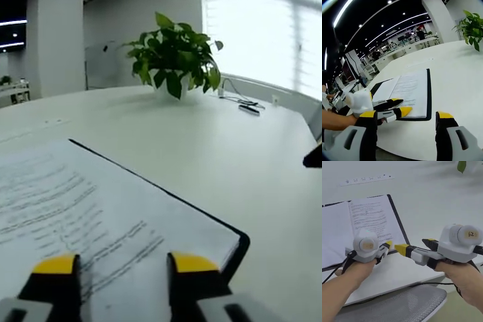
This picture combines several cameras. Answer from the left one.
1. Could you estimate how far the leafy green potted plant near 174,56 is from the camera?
Roughly 0.609 m from the viewpoint.
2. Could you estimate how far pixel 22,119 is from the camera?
Roughly 0.456 m from the viewpoint.
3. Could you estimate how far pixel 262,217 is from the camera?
Roughly 0.179 m from the viewpoint.
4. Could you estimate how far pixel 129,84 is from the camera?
Roughly 2.818 m from the viewpoint.
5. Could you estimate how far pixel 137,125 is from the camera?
Roughly 0.418 m from the viewpoint.
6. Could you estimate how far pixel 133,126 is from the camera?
Roughly 0.401 m from the viewpoint.
